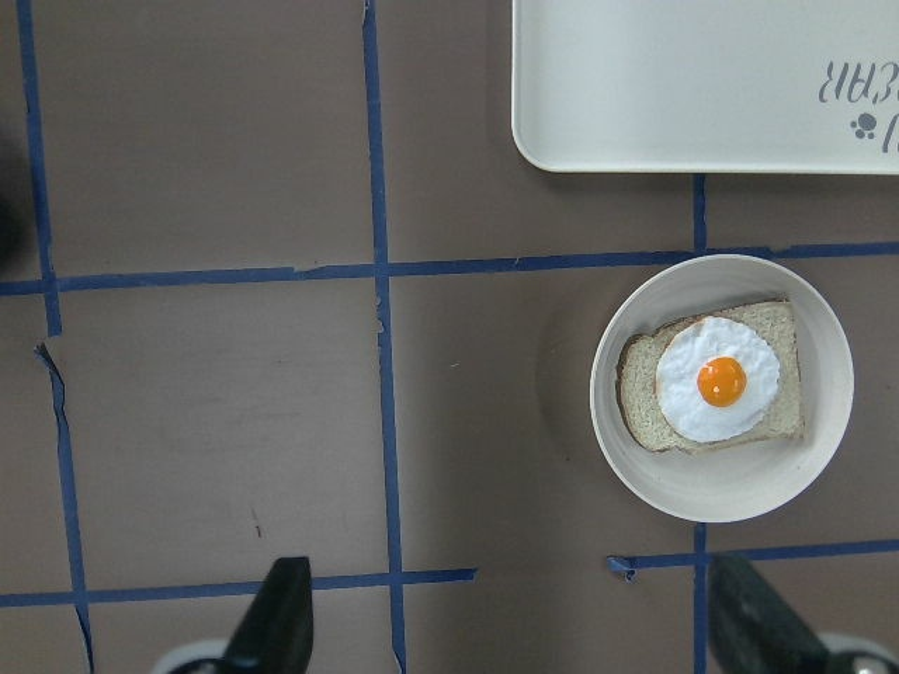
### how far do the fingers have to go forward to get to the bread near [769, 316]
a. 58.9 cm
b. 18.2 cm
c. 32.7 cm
c

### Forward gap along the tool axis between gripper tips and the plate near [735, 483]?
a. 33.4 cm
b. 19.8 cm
a

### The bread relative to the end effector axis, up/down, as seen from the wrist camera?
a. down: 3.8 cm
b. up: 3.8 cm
b

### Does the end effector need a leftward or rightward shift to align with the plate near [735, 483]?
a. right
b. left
a

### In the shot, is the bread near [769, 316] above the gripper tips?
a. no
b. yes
b

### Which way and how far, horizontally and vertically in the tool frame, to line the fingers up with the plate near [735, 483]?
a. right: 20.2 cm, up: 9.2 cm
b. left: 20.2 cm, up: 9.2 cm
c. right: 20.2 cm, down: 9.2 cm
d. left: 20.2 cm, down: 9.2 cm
c

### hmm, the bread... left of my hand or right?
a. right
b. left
a

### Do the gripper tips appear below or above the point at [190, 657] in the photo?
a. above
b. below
a

